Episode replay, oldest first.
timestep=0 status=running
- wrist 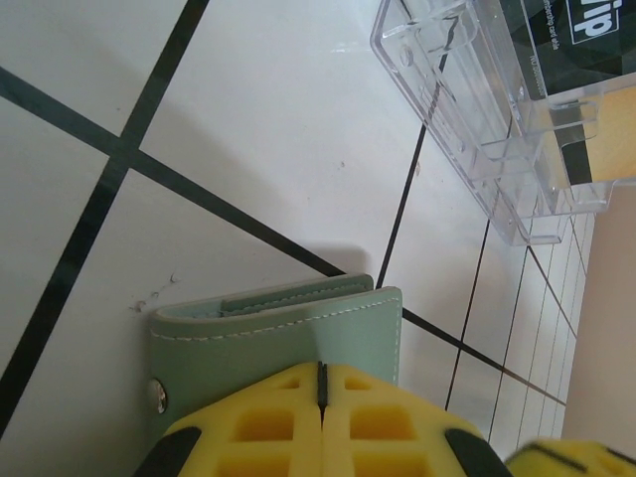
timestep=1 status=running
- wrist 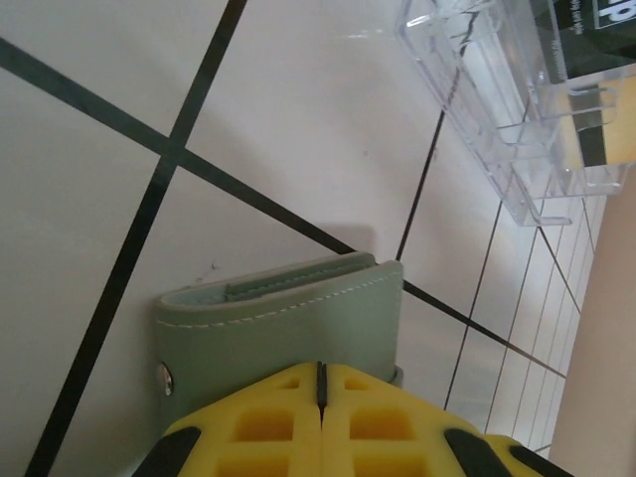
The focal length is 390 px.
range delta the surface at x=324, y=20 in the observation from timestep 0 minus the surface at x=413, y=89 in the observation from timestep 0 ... -4.1 cm
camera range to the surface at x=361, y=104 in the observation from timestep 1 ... 12.3 cm
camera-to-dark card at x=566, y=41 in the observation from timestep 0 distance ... 15.7 cm
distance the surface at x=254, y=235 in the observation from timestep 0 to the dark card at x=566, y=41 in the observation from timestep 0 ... 15.2 cm
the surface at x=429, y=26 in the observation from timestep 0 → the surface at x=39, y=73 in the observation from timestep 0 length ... 14.1 cm
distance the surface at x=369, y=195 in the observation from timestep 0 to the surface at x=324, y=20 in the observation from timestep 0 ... 5.5 cm
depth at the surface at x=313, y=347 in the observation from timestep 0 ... 9.3 cm
